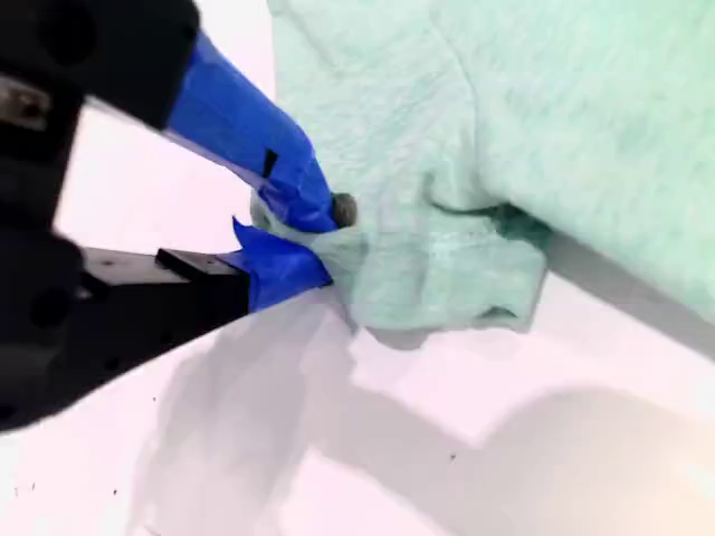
Tell me the distance from the viewpoint to point (230, 344). In cm, please. 18.8 cm.
